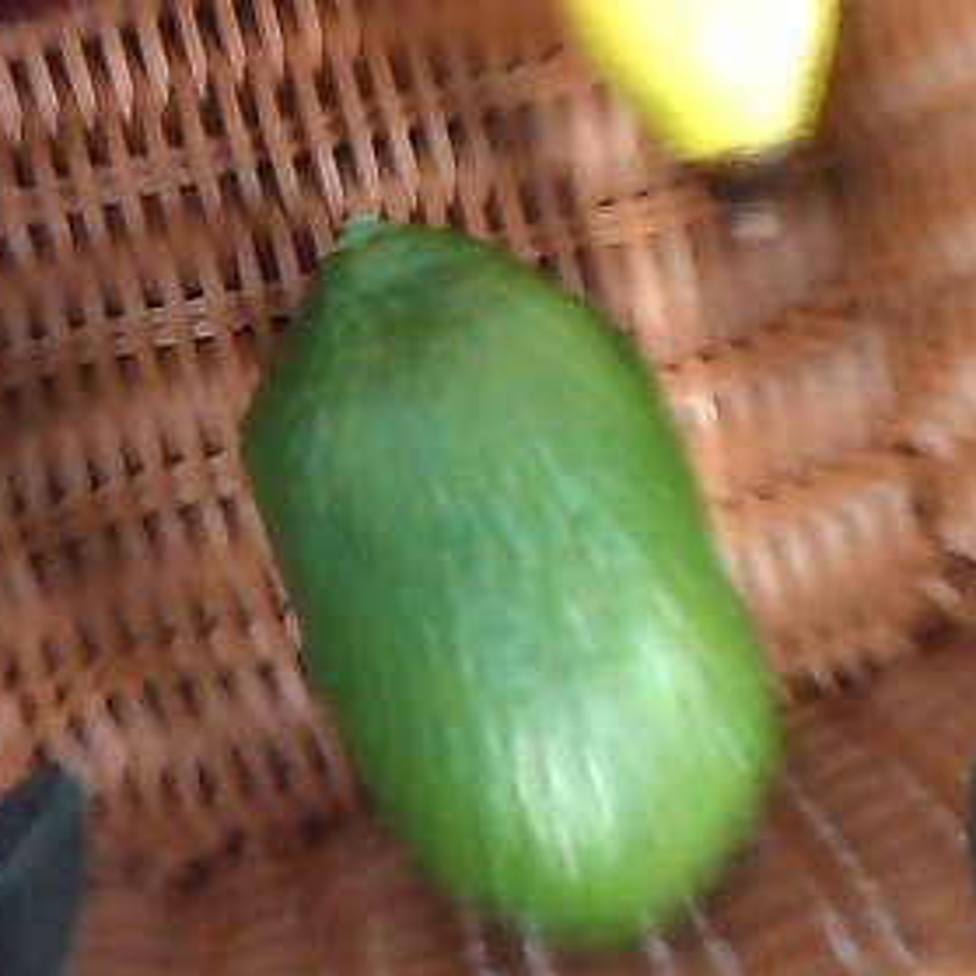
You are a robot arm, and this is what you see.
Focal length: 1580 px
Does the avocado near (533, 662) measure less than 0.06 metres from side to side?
Yep
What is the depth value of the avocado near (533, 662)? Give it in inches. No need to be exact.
6
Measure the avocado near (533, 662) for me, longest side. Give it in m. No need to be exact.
0.09
